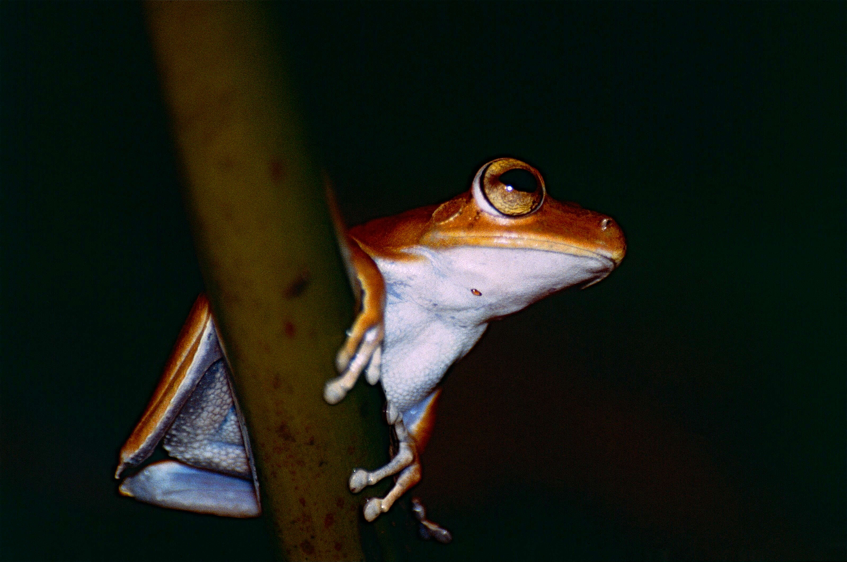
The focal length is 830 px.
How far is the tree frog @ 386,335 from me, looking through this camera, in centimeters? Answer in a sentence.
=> From the viewpoint of this photo, the tree frog @ 386,335 is 8.7 cm away.
